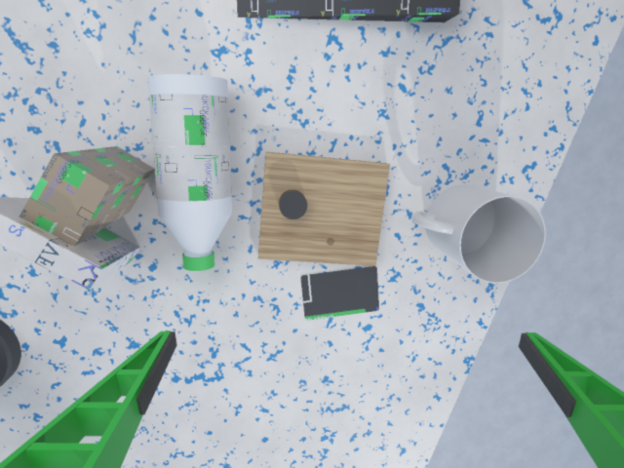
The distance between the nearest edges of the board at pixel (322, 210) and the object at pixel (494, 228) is 3cm.
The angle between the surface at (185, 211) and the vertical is 84°.
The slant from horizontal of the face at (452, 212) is 89°.
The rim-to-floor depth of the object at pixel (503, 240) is 8cm.
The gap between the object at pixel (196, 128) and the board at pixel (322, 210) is 3cm.
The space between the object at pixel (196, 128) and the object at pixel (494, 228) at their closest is 18cm.
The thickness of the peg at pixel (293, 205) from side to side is 3cm.
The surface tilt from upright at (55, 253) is 78°.
